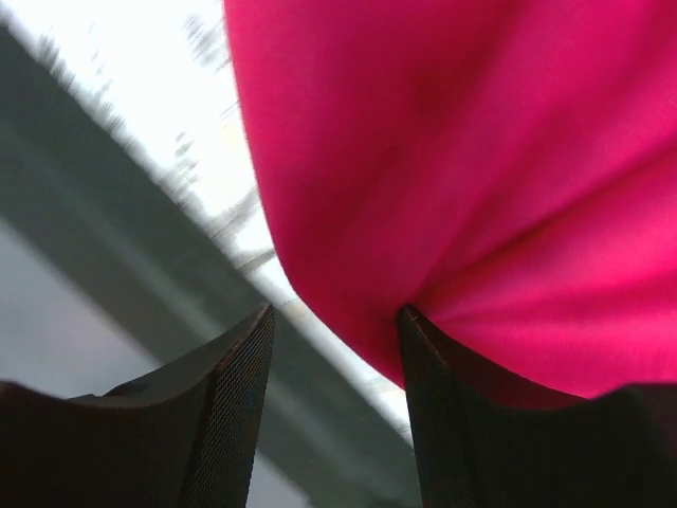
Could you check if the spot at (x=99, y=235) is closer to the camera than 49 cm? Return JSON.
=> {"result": true}
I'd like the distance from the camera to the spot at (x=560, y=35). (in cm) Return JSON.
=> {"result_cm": 8.6}
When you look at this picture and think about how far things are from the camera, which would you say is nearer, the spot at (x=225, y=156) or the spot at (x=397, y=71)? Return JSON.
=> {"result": "spot at (x=397, y=71)"}
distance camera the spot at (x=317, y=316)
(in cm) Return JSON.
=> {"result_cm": 16.4}
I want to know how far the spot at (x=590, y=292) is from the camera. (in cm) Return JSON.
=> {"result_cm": 11.7}
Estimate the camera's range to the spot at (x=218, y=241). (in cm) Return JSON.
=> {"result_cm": 16.8}
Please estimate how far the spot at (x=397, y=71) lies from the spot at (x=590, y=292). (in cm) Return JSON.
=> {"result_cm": 8.1}
